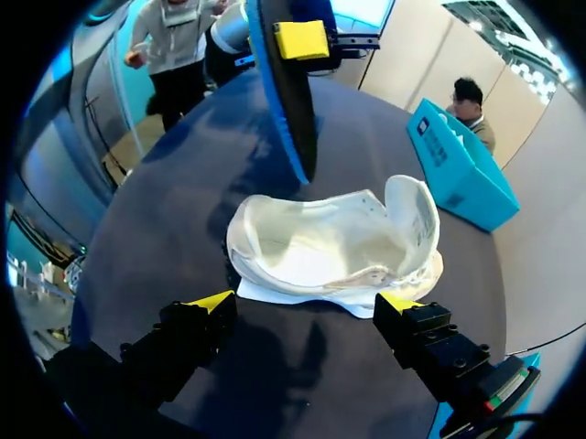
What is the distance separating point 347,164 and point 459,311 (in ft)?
1.22

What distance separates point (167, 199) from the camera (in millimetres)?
246

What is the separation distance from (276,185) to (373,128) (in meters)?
0.37

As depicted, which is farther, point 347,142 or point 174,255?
point 347,142

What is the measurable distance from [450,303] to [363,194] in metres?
0.29

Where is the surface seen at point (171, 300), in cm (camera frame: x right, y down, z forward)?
(-16.6, 9.3, 18.3)

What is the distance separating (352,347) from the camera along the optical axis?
20.3 cm

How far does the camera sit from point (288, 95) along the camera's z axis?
7.6cm

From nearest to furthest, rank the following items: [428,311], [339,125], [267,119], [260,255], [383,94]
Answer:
1. [428,311]
2. [260,255]
3. [267,119]
4. [339,125]
5. [383,94]

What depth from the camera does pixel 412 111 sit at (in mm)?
1631

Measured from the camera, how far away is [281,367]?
6.96 inches

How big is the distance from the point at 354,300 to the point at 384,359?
0.12 meters

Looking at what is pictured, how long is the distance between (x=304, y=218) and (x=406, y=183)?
10.3 cm

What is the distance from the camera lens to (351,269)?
0.23 meters

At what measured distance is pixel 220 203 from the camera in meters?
0.26

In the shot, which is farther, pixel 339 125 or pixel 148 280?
pixel 339 125

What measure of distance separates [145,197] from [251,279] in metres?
0.25

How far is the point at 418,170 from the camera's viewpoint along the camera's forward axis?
0.43 m

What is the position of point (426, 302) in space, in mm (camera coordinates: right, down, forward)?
(196, 126, 252)

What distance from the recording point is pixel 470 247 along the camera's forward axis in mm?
341

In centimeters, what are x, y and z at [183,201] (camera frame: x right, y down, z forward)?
(-18.7, -3.6, 25.1)

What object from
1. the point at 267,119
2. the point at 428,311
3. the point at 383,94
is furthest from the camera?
the point at 383,94

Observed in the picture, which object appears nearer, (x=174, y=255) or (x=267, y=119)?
(x=174, y=255)
